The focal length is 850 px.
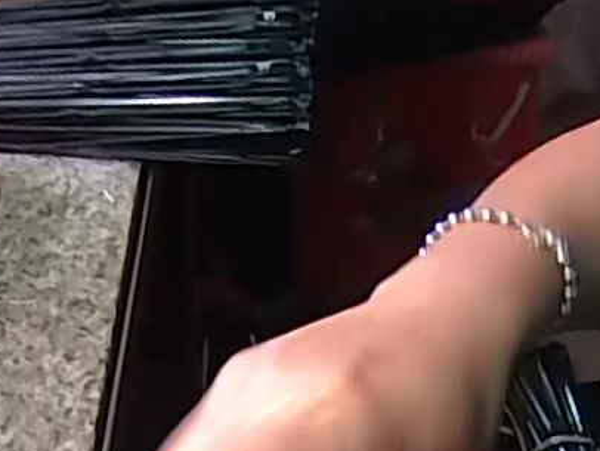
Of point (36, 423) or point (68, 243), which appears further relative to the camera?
point (68, 243)

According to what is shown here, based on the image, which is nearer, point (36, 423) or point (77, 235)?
point (36, 423)

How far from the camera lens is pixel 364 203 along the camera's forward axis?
5.082 ft

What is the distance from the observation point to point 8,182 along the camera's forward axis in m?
0.46

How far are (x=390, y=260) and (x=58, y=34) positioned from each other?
1262 millimetres

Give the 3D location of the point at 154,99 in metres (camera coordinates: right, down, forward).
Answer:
(-0.085, -0.071, 0.498)

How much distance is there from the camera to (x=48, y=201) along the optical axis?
452 mm

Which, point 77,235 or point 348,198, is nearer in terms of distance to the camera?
point 77,235

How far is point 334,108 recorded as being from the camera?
1261 mm

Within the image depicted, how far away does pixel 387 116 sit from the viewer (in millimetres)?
1301

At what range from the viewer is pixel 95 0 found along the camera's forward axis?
55.8cm

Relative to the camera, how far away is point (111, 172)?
0.47 metres

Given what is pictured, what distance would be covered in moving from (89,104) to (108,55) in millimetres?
42

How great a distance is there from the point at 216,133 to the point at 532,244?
0.727 ft

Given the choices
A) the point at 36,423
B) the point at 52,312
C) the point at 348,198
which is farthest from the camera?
the point at 348,198

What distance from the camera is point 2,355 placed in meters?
0.38

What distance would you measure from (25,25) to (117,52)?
0.07 m

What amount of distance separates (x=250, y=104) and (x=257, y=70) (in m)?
0.03

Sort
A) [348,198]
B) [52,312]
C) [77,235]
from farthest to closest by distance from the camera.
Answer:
[348,198], [77,235], [52,312]

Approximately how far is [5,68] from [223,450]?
1.306 feet

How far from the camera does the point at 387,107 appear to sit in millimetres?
1284

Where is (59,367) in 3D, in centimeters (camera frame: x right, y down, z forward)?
(-10.9, 6.4, 37.2)

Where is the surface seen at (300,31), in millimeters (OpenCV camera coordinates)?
(-1, -113, 530)
